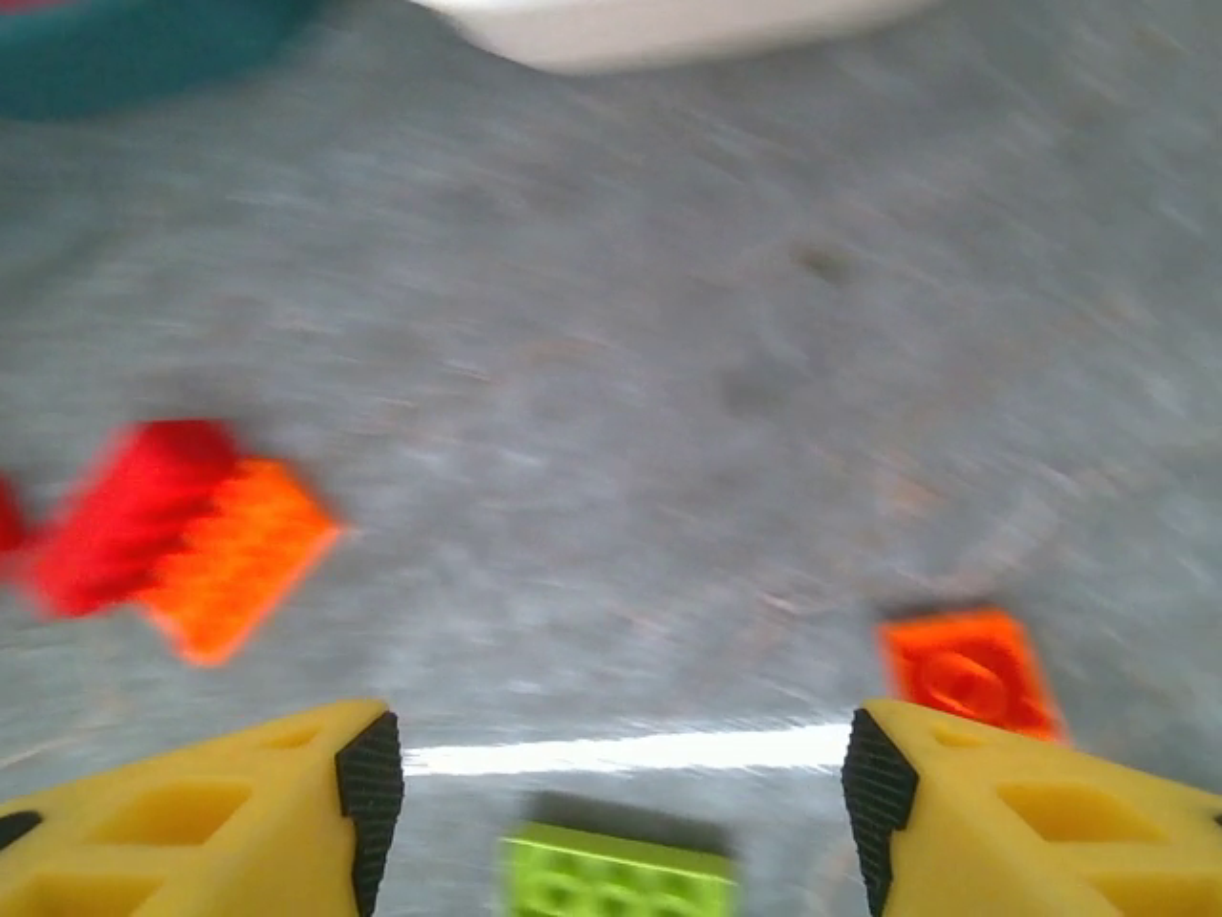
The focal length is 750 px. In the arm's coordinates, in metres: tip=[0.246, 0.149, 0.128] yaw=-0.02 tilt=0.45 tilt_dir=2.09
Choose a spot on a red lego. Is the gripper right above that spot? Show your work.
Red lego: pixel (159, 478)
Going straight down, the gripper lands at: (719, 551)
Offset right in the picture ≈ -0.148 m
Offset up in the picture ≈ 0.020 m
Picture right, in the arm's axes = (cos(yaw), sin(yaw)) = (cos(-0.02), sin(-0.02)) = (1.000, -0.020)
Picture up, in the arm's axes = (-sin(yaw), cos(yaw)) = (0.020, 1.000)
Move = offset right × picture right + offset up × picture up = -0.148 × (1.000, -0.020) + 0.020 × (0.020, 1.000) = (-0.148, 0.023) m
New position = tip + move = (0.246, 0.149) + (-0.148, 0.023) = (0.098, 0.172) m
Length of the move = √((-0.148)² + 0.023²) = 0.150 m
Lined up (within 0.02 m)? 0.150 ≥ 0.02, so no
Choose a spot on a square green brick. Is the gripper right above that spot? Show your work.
Square green brick: pixel (566, 874)
Going straight down, the gripper lands at: (719, 551)
Offset right in the picture ≈ -0.041 m
Offset up in the picture ≈ -0.093 m
Picture right, in the arm's axes = (cos(yaw), sin(yaw)) = (cos(-0.02), sin(-0.02)) = (1.000, -0.020)
Picture up, in the arm's axes = (-sin(yaw), cos(yaw)) = (0.020, 1.000)
Move = offset right × picture right + offset up × picture up = -0.041 × (1.000, -0.020) + (-0.093) × (0.020, 1.000) = (-0.043, -0.092) m
New position = tip + move = (0.246, 0.149) + (-0.043, -0.092) = (0.203, 0.057) m
Length of the move = √((-0.043)² + (-0.092)²) = 0.102 m
Lined up (within 0.02 m)? 0.102 ≥ 0.02, so no
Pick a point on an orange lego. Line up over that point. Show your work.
Orange lego: pixel (965, 663)
Going straight down, the gripper lands at: (719, 551)
Offset right in the picture ≈ 0.060 m
Offset up in the picture ≈ -0.022 m
Picture right, in the arm's axes = (cos(yaw), sin(yaw)) = (cos(-0.02), sin(-0.02)) = (1.000, -0.020)
Picture up, in the arm's axes = (-sin(yaw), cos(yaw)) = (0.020, 1.000)
Move = offset right × picture right + offset up × picture up = 0.060 × (1.000, -0.020) + (-0.022) × (0.020, 1.000) = (0.060, -0.023) m
New position = tip + move = (0.246, 0.149) + (0.060, -0.023) = (0.306, 0.126) m
Length of the move = √(0.060² + (-0.023)²) = 0.064 m
Lined up before moving (within 0.02 m)? 0.064 ≥ 0.02, so no
